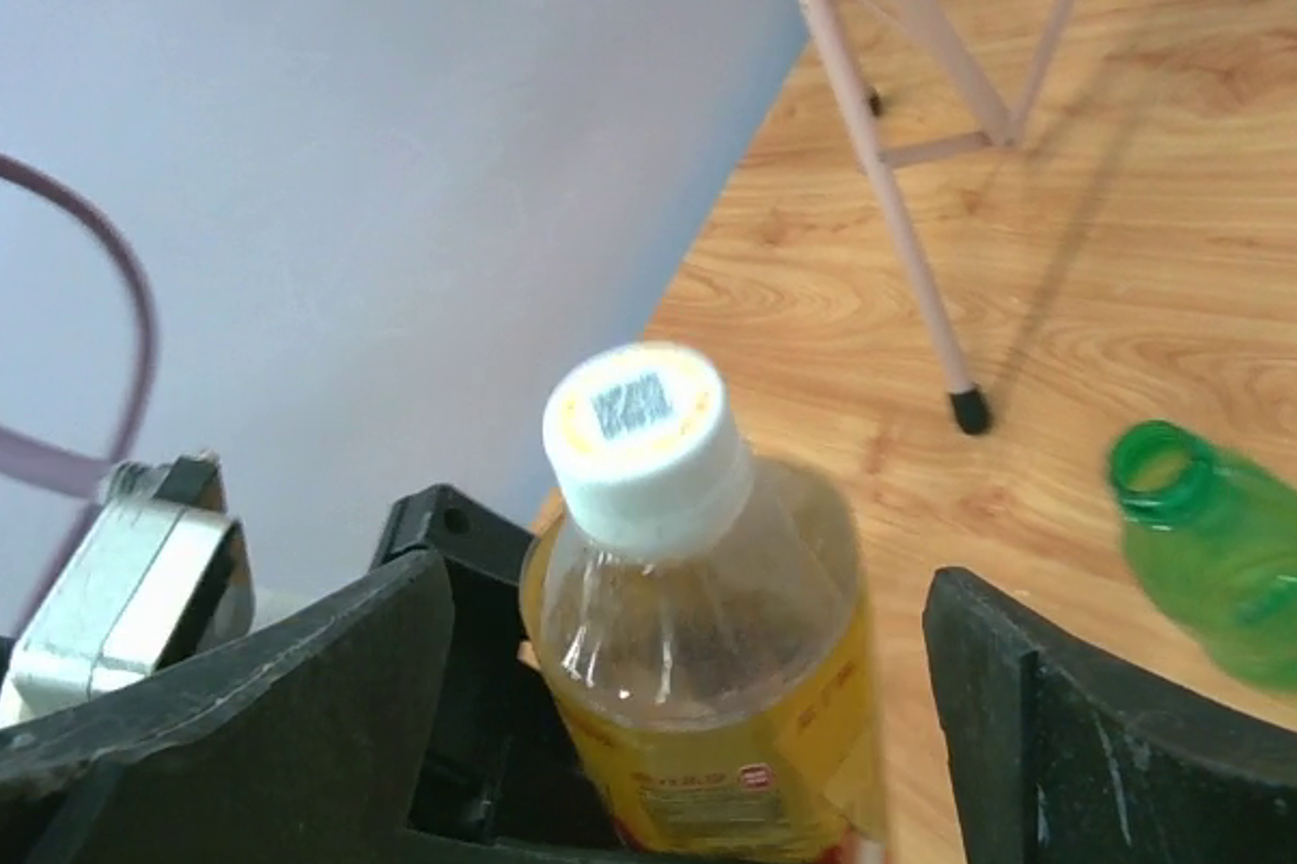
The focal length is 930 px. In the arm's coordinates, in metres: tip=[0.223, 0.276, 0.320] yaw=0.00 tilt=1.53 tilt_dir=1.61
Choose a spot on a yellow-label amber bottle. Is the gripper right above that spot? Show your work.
Yellow-label amber bottle: pixel (694, 600)
Going straight down, the gripper lands at: (705, 588)
Error right in the picture ≈ -0.003 m
Error up in the picture ≈ -0.001 m
Picture right, in the arm's axes = (cos(yaw), sin(yaw)) = (cos(0.00), sin(0.00)) = (1.000, 0.000)
Picture up, in the arm's axes = (-sin(yaw), cos(yaw)) = (0.000, 1.000)
Move = error right × picture right + error up × picture up = -0.003 × (1.000, 0.000) + (-0.001) × (0.000, 1.000) = (-0.003, -0.001) m
New position = tip + move = (0.223, 0.276) + (-0.003, -0.001) = (0.220, 0.275) m
Distance to move = √((-0.003)² + (-0.001)²) = 0.003 m
Lined up (within 0.02 m)? 0.003 < 0.02, so yes
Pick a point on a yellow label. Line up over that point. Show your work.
Yellow label: pixel (759, 791)
Going straight down, the gripper lands at: (705, 588)
Error right in the picture ≈ -0.022 m (measured parallel to the ground, though from here the point appears right of the landing spot)
Error up in the picture ≈ -0.020 m
Picture right, in the arm's axes = (cos(yaw), sin(yaw)) = (cos(0.00), sin(0.00)) = (1.000, 0.000)
Picture up, in the arm's axes = (-sin(yaw), cos(yaw)) = (0.000, 1.000)
Move = error right × picture right + error up × picture up = -0.022 × (1.000, 0.000) + (-0.020) × (0.000, 1.000) = (-0.022, -0.020) m
New position = tip + move = (0.223, 0.276) + (-0.022, -0.020) = (0.201, 0.256) m
Distance to move = √((-0.022)² + (-0.020)²) = 0.030 m
Lined up to begin with (within 0.02 m)? 0.030 ≥ 0.02, so no
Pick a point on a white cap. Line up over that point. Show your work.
White cap: pixel (638, 432)
Going straight down, the gripper lands at: (705, 588)
Error right in the picture ≈ 0.010 m (measured parallel to the ground, though from here the point appears left of the landing spot)
Error up in the picture ≈ 0.012 m
Picture right, in the arm's axes = (cos(yaw), sin(yaw)) = (cos(0.00), sin(0.00)) = (1.000, 0.000)
Picture up, in the arm's axes = (-sin(yaw), cos(yaw)) = (0.000, 1.000)
Move = error right × picture right + error up × picture up = 0.010 × (1.000, 0.000) + 0.012 × (0.000, 1.000) = (0.010, 0.012) m
New position = tip + move = (0.223, 0.276) + (0.010, 0.012) = (0.233, 0.288) m
Distance to move = √(0.010² + 0.012²) = 0.016 m
Lined up to begin with (within 0.02 m)? 0.016 < 0.02, so yes
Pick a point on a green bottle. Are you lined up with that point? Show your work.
Green bottle: pixel (1246, 576)
Going straight down, the gripper lands at: (705, 588)
Error right in the picture ≈ 0.048 m
Error up in the picture ≈ 0.065 m
Picture right, in the arm's axes = (cos(yaw), sin(yaw)) = (cos(0.00), sin(0.00)) = (1.000, 0.000)
Picture up, in the arm's axes = (-sin(yaw), cos(yaw)) = (0.000, 1.000)
Move = error right × picture right + error up × picture up = 0.048 × (1.000, 0.000) + 0.065 × (0.000, 1.000) = (0.048, 0.065) m
New position = tip + move = (0.223, 0.276) + (0.048, 0.065) = (0.271, 0.341) m
Distance to move = √(0.048² + 0.065²) = 0.081 m
Lined up (within 0.02 m)? 0.081 ≥ 0.02, so no
